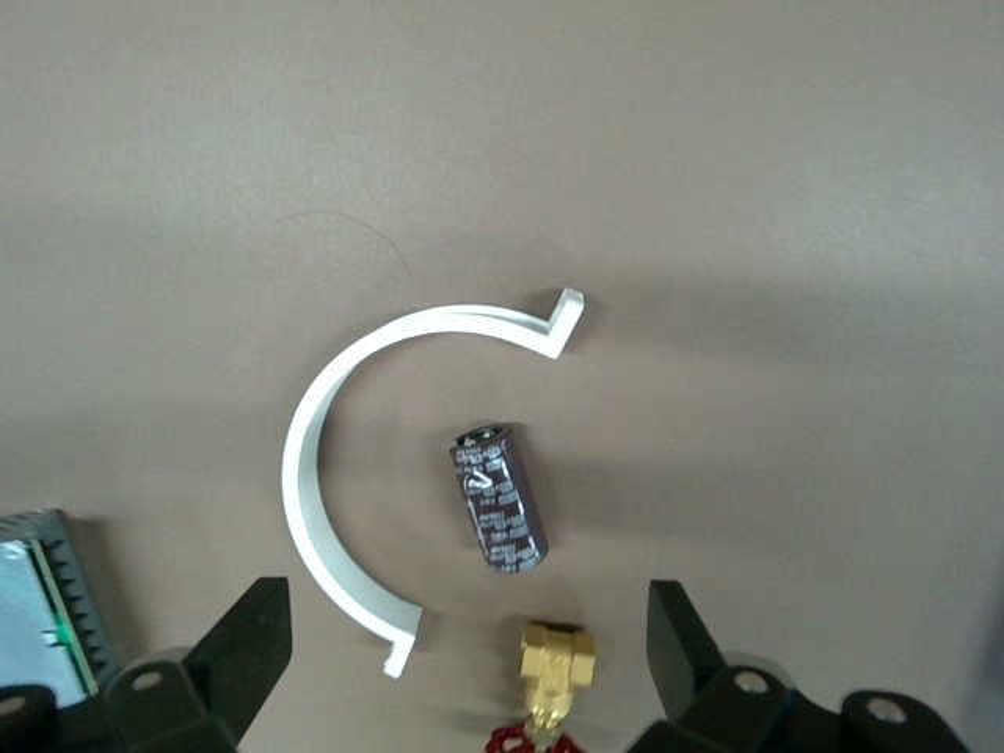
1. As the camera sees it, on which side, left or right, is the capacitor free to be touched without a sideways swipe also catching the white C-shaped clip?
right
2. If you tore the picture into two strips with a vertical tear separating the white C-shaped clip from the capacitor, which strip would the capacitor be on, the right or left strip?
right
